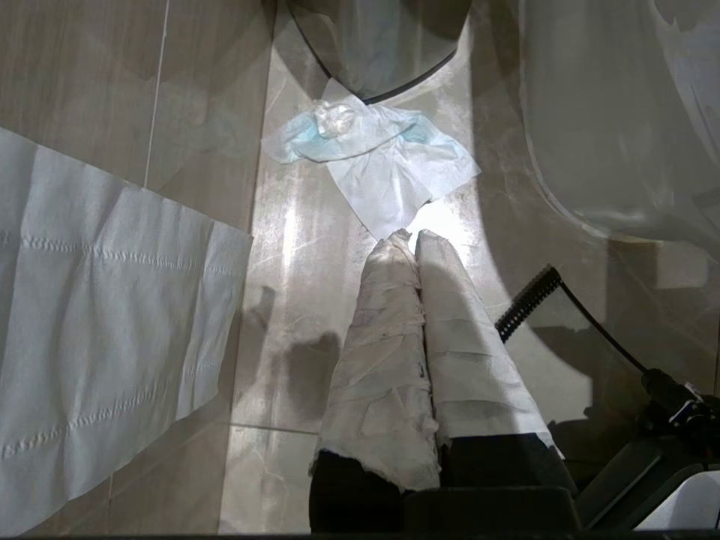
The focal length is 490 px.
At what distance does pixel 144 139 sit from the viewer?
1.152 ft

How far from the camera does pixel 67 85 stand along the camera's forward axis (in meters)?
0.268

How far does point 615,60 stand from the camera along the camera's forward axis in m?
0.426

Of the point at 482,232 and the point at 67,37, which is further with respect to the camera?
the point at 482,232

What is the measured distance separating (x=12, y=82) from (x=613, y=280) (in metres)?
0.644

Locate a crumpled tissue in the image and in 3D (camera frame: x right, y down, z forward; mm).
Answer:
[373,158], at (16, -146, 636)

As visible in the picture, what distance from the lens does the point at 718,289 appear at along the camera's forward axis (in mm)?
625

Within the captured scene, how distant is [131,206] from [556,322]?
57.5 cm

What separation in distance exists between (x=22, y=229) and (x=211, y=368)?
0.180 m

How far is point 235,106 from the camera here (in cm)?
54.0

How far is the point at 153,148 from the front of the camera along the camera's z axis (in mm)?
367

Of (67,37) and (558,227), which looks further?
(558,227)

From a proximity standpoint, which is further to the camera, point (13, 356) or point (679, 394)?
point (679, 394)

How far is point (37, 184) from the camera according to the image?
0.127m

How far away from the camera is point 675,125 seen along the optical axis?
1.034 ft

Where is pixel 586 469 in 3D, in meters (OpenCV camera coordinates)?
(0.290, 0.256, 0.614)

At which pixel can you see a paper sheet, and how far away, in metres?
(36, 331), 0.132 metres

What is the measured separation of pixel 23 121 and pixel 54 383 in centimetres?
16.4

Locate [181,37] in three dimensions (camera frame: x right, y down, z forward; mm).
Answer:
(-146, -189, 395)
